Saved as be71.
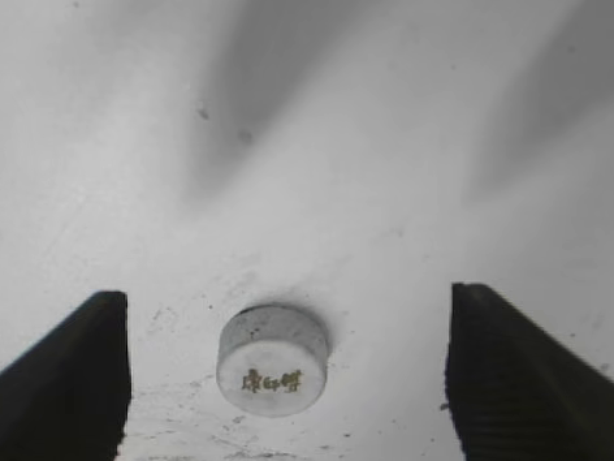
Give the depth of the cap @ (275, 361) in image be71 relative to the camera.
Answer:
16.5 cm.
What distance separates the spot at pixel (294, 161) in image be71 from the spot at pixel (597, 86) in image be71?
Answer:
6.6 cm.
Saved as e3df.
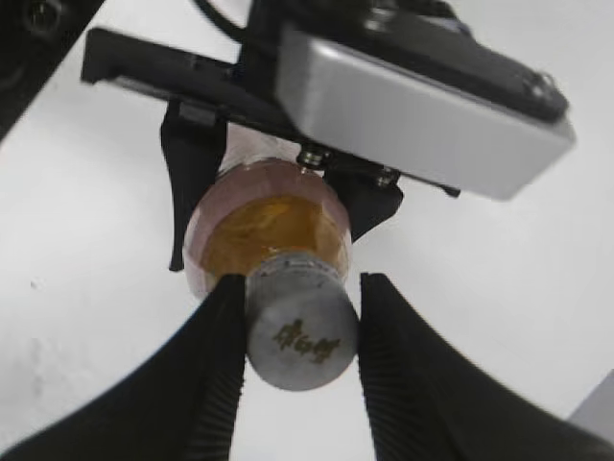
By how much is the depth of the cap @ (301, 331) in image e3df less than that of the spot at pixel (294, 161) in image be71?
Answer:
3.6 cm.
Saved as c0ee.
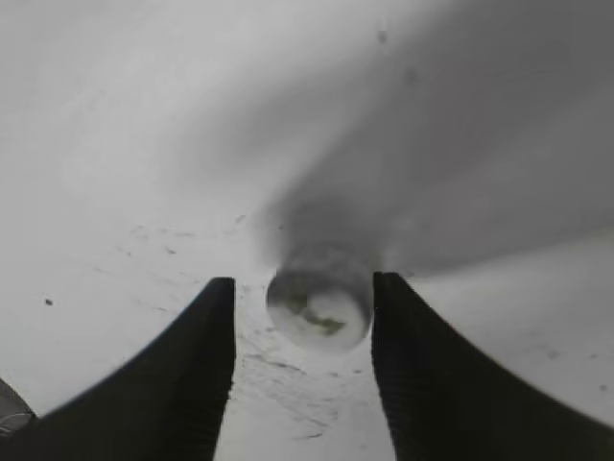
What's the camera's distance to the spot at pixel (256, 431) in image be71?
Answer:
19.9 cm.
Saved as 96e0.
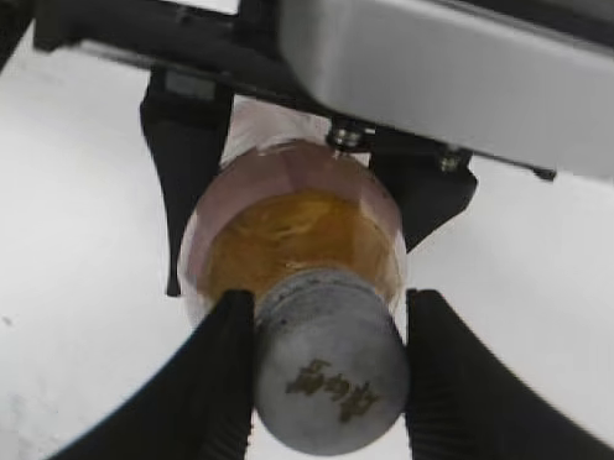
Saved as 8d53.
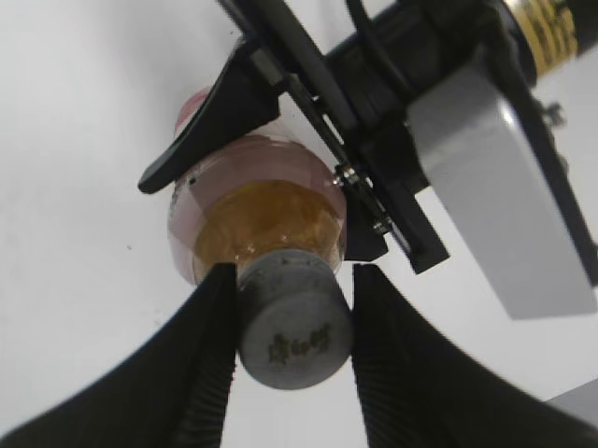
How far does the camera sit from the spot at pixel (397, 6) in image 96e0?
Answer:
8.5 cm.
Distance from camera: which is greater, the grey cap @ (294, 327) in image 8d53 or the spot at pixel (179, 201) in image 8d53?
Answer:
The spot at pixel (179, 201) in image 8d53.
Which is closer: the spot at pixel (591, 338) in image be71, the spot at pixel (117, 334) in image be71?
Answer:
The spot at pixel (117, 334) in image be71.
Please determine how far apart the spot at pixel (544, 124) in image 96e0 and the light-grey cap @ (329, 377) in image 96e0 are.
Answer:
5.6 cm.
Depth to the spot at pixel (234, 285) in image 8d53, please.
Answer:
11.1 cm.
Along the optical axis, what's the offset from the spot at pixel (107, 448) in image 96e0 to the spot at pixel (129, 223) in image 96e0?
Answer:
24.5 cm.
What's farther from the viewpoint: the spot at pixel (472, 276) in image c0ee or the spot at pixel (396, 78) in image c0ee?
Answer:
The spot at pixel (472, 276) in image c0ee.
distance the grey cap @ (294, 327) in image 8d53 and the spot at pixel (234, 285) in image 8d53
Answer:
1.8 cm.
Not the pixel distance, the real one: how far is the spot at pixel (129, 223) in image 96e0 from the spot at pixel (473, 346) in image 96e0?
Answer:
25.3 cm.
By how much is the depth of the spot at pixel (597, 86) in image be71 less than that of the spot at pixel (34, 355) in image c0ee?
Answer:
5.9 cm.
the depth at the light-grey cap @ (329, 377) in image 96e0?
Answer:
10.6 cm.
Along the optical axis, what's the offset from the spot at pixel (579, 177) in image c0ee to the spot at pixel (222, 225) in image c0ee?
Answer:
2.7 cm.
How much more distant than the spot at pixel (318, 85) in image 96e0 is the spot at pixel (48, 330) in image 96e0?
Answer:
22.8 cm.
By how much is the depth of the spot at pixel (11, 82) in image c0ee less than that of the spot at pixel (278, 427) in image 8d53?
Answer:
31.9 cm.
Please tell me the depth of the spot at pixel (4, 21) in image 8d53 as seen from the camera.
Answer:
25.3 cm.
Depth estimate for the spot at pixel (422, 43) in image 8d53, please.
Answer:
14.5 cm.
